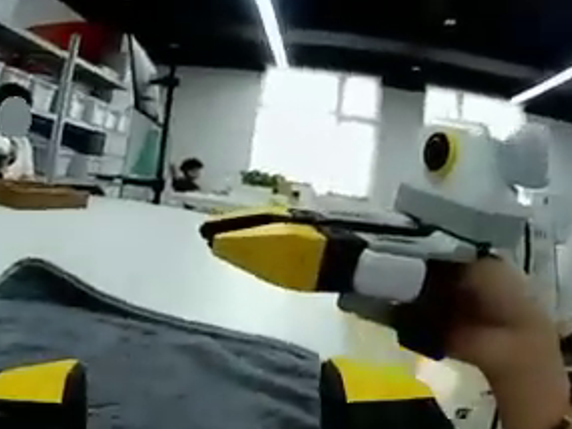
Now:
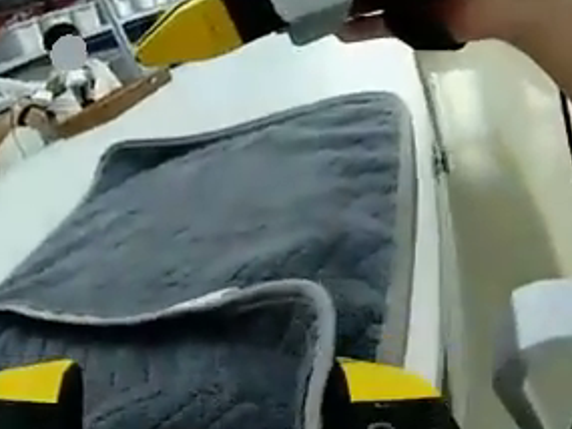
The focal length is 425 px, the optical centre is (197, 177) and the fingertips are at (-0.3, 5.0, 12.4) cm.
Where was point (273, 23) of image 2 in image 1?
[342, 283]
